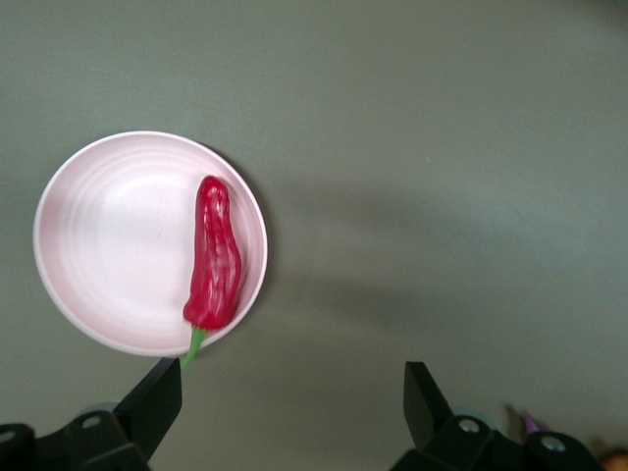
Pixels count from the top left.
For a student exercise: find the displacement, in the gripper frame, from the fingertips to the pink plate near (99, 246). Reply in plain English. To get to the pink plate: 19cm to the left, 4cm up and 19cm forward.
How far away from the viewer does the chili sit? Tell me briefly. About 32cm.
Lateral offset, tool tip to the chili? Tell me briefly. Looks like 8cm to the left.
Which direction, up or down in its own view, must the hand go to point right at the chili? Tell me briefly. Shift up.
